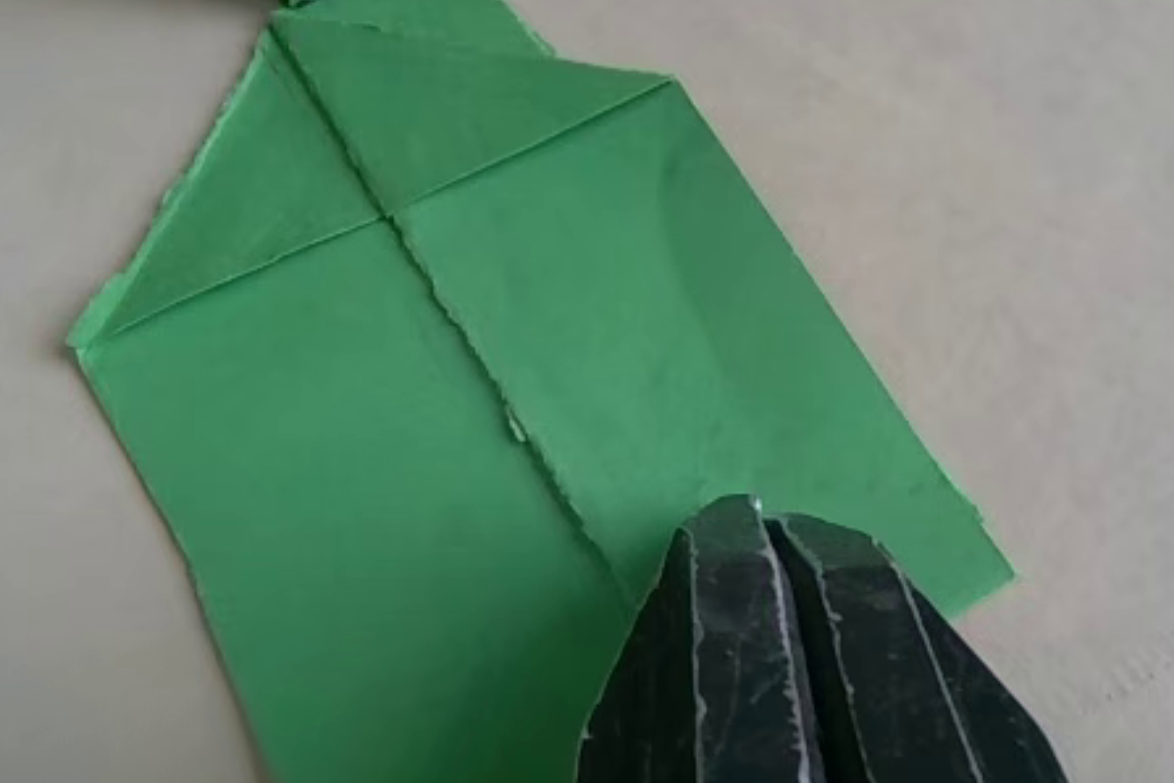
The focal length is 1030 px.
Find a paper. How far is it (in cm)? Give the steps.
Pixel: (463, 316)
Opposite edges: (172, 529), (744, 186)
Span in pixels = sqrt((744 - 172)^2 + (529 - 186)^2) = 667 px
True span ≈ 7.4 cm
Distance = focal length * true span / span in pixels = 1030 * 7.4 / 667 = 11.4 cm
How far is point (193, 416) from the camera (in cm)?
11.2
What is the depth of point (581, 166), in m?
0.126
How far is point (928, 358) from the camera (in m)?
0.114
